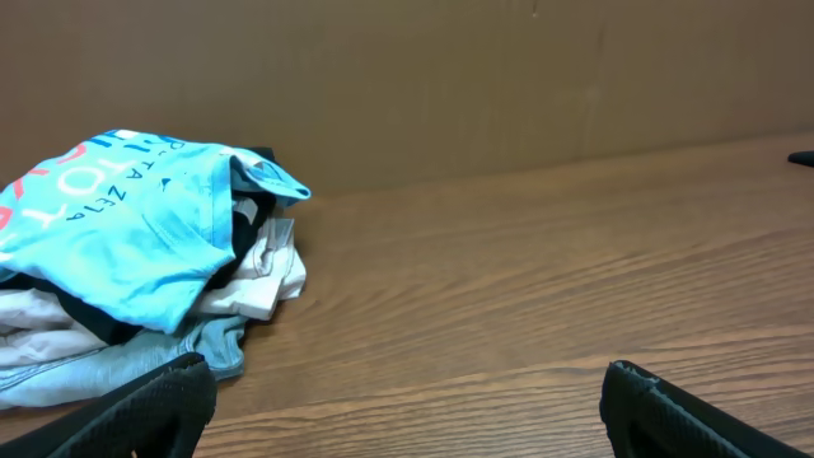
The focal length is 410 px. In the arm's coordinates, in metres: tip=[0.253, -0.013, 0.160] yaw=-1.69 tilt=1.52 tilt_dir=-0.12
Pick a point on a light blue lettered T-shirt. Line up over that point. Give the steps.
Light blue lettered T-shirt: at (121, 223)
Going straight down, the gripper lands: below the picture
Error right in the picture ≈ -0.227 m
Error up in the picture ≈ 0.214 m
Picture right, in the arm's axes = (cos(yaw), sin(yaw)) = (cos(-1.69), sin(-1.69)) = (-0.119, -0.993)
Picture up, in the arm's axes = (-sin(yaw), cos(yaw)) = (0.993, -0.119)
Move = error right × picture right + error up × picture up = -0.227 × (-0.119, -0.993) + 0.214 × (0.993, -0.119) = (0.240, 0.200) m
Goal = tip + move = (0.253, -0.013) + (0.240, 0.200) = (0.493, 0.187) m
Length of the move = √(0.240² + 0.200²) = 0.312 m
Lined up before moving (within 0.02 m)? 0.312 ≥ 0.02, so no
